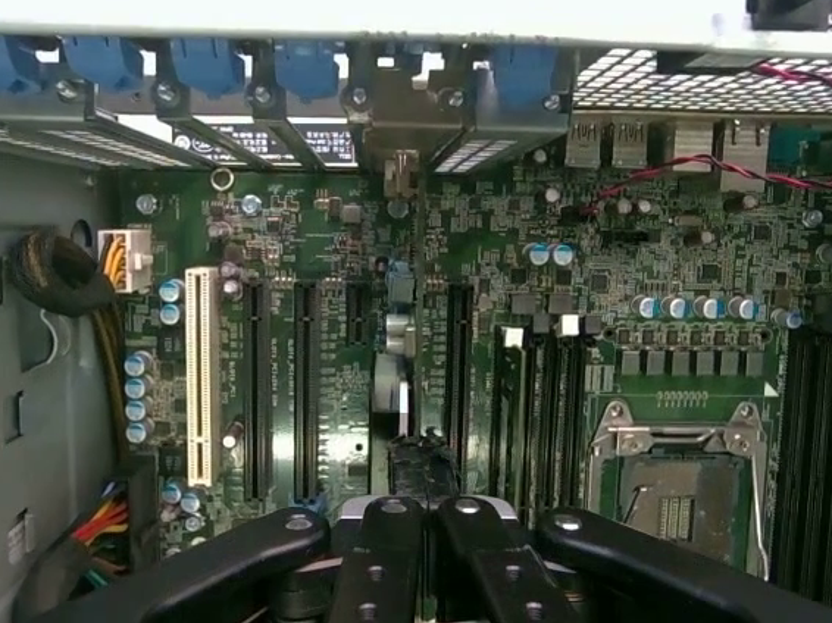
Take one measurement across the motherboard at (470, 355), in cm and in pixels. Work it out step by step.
Real span: about 27.3 cm
Endpoints: (128, 344), (787, 367)
Span in the image = sqrt((787 - 128)^2 + (367 - 344)^2) = 659 px
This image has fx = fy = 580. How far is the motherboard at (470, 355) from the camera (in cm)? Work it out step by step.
Depth = focal length * real span / span in the image = 580 * 27.3 / 659 = 24.0 cm
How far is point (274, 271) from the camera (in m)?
0.232
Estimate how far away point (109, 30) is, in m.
0.081
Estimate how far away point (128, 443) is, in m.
0.234
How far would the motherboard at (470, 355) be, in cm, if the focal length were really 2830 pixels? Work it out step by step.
Depth = focal length * real span / span in the image = 2830 * 27.3 / 659 = 117.2 cm
